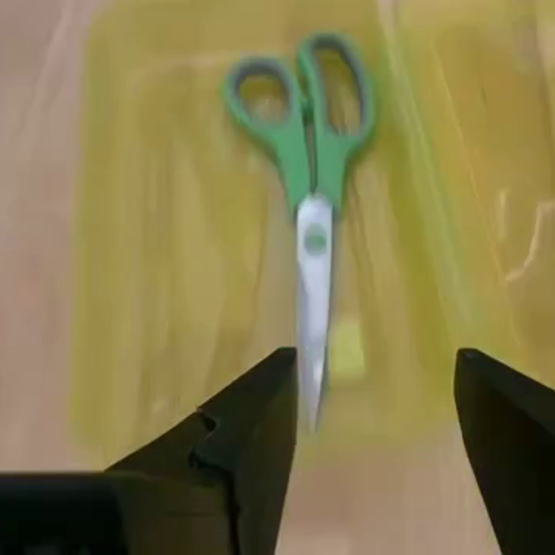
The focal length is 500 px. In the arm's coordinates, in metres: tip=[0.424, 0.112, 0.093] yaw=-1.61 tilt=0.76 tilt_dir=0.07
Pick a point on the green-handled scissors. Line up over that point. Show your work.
Green-handled scissors: at (313, 169)
Where the gripper would land: (389, 423)
Offset right in the image ≈ -0.030 m
Offset up in the image ≈ 0.112 m
Image right, in the arm's axes = (cos(yaw), sin(yaw)) = (cos(-1.61), sin(-1.61)) = (-0.039, -0.999)
Image up, in the arm's axes = (-sin(yaw), cos(yaw)) = (0.999, -0.039)
Move = offset right · image right + offset up · image up = -0.030 · (-0.039, -0.999) + 0.112 · (0.999, -0.039) = (0.113, 0.026) m
Goal = tip + move = (0.424, 0.112) + (0.113, 0.026) = (0.537, 0.138) m
Distance to move = √(0.113² + 0.026²) = 0.116 m
Already lined up (within 0.02 m)? 0.116 ≥ 0.02, so no
